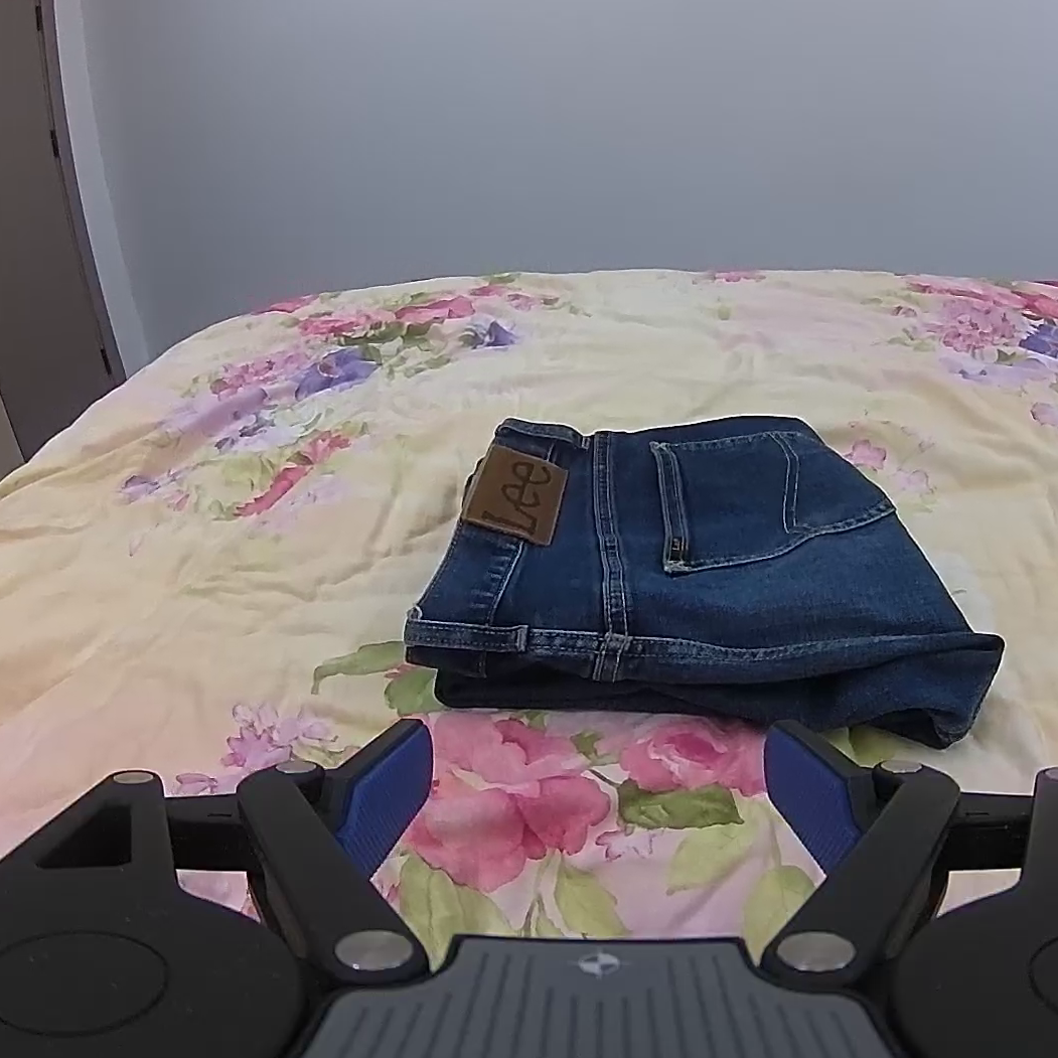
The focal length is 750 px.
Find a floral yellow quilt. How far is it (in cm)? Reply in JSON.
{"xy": [1047, 506], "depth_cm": 46.0}
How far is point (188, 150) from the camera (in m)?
2.05
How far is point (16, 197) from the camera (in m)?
1.76
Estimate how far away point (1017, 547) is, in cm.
43.2
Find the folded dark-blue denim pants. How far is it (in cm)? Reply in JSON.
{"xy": [685, 577], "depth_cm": 37.3}
